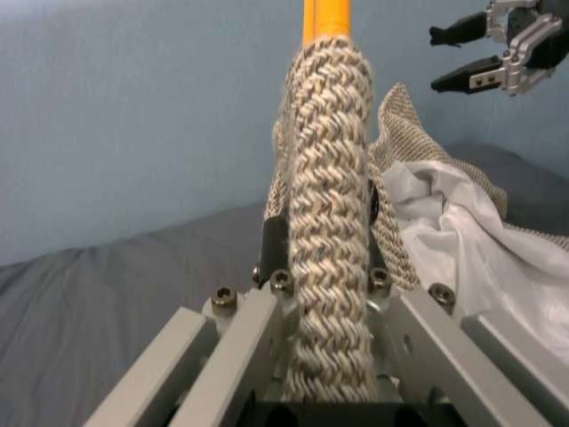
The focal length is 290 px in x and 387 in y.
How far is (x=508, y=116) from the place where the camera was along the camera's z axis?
0.656m

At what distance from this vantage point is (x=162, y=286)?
1.620 feet

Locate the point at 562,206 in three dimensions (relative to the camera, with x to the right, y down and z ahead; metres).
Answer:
(0.488, -0.011, 0.498)

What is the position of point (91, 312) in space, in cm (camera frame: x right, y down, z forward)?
(-30.9, 11.8, 46.2)

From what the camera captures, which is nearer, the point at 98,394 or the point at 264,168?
the point at 98,394

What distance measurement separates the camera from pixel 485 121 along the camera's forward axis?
27.32 inches

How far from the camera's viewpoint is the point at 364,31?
573mm

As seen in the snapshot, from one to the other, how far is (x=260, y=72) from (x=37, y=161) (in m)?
0.435

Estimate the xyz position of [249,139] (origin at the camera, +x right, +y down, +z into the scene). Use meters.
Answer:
(-0.070, -0.122, 0.621)

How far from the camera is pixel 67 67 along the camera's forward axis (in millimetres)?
482

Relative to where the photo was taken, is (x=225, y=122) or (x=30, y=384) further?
(x=225, y=122)

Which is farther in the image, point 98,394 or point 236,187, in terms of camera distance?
point 236,187

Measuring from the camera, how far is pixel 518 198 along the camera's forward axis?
52.5cm

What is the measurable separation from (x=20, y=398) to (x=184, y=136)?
1.282 ft

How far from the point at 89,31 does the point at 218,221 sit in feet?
1.103

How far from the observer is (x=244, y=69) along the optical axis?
0.557 metres

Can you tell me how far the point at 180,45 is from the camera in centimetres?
51.3

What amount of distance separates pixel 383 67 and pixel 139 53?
48.0cm

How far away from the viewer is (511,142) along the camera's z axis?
674mm

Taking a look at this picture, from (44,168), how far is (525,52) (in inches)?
28.93

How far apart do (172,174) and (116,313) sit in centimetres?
24.1
